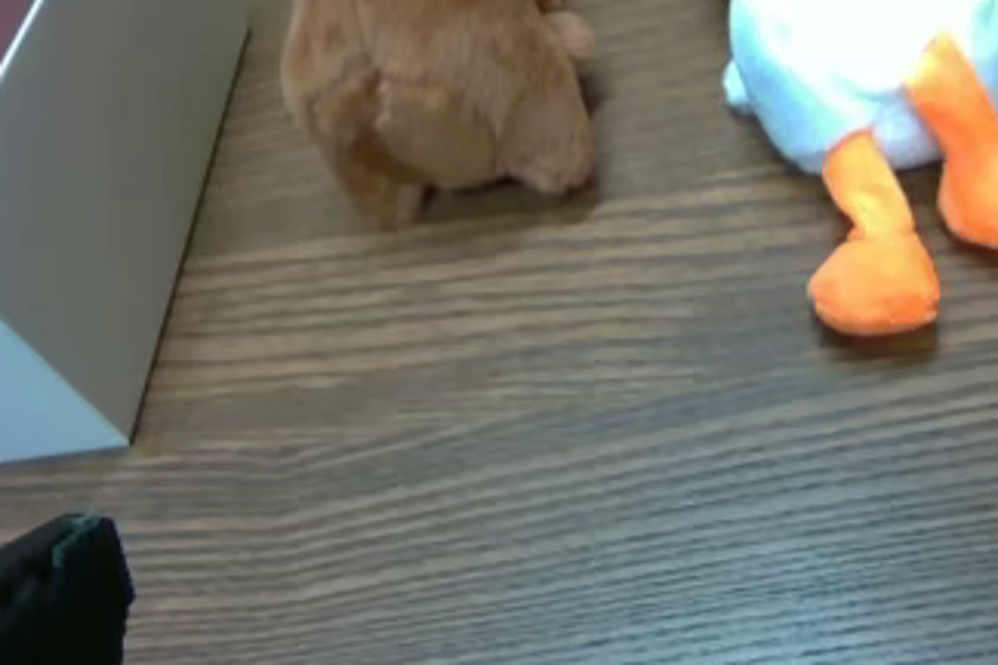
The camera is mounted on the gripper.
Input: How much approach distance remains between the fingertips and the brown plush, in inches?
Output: Approximately 7.3 inches.
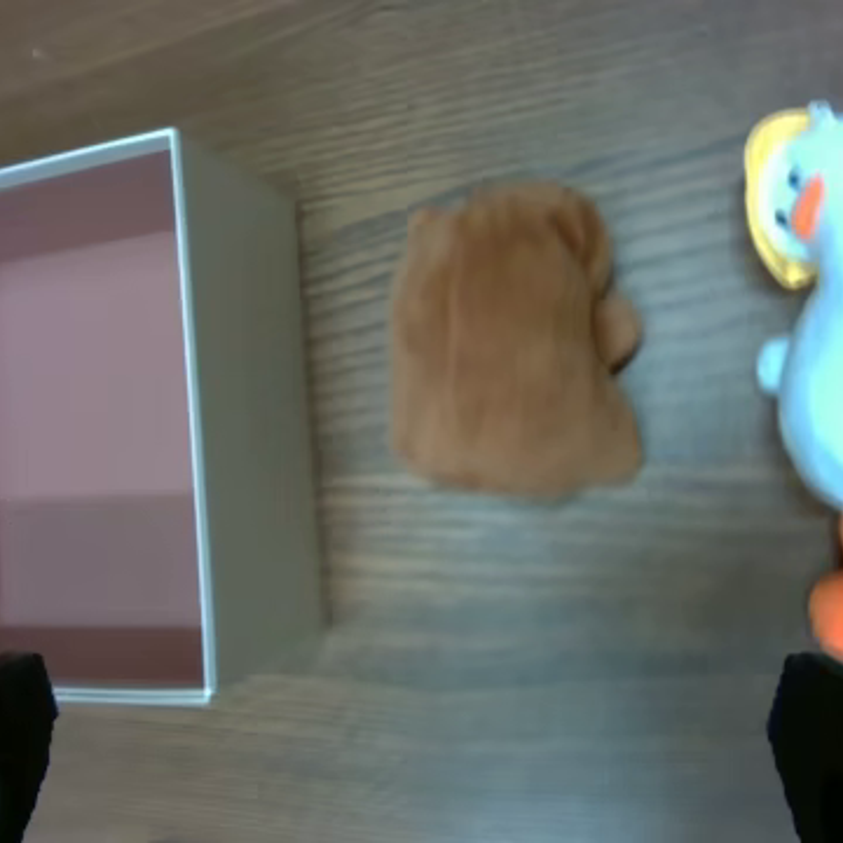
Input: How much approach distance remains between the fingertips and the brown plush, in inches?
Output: Approximately 5.7 inches.
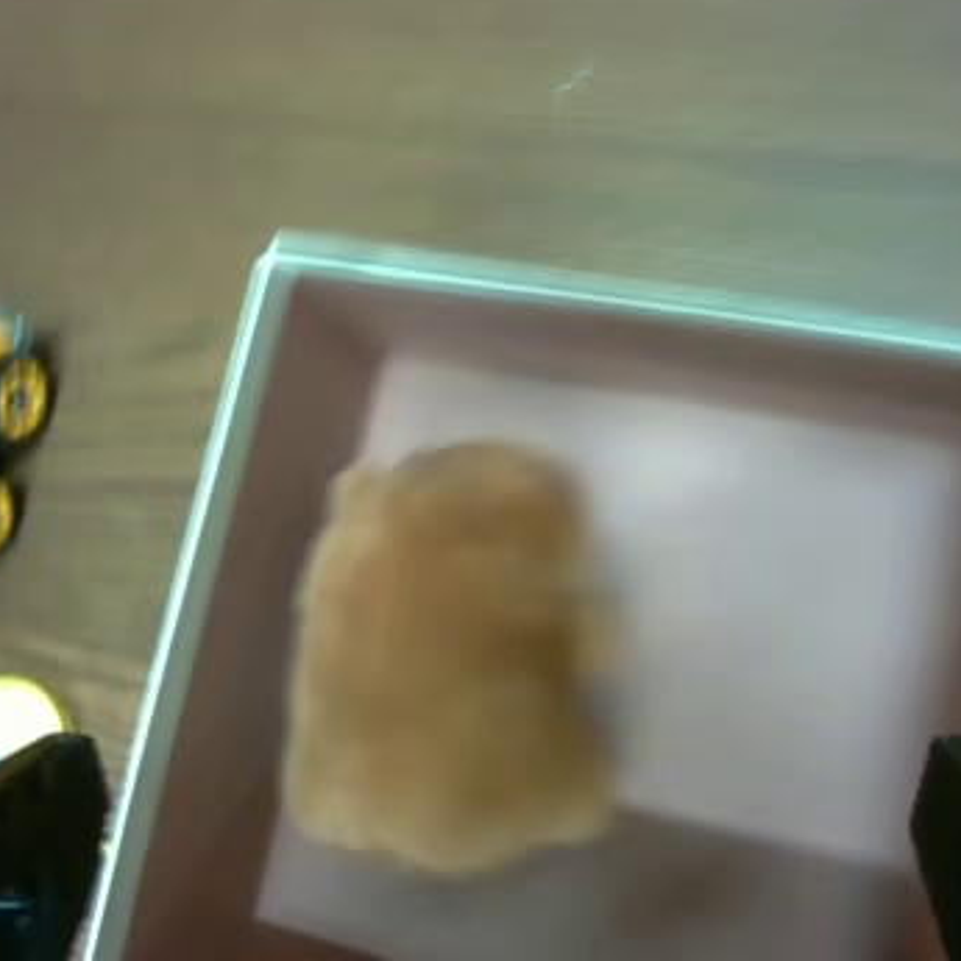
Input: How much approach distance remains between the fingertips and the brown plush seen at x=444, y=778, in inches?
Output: Approximately 3.6 inches.
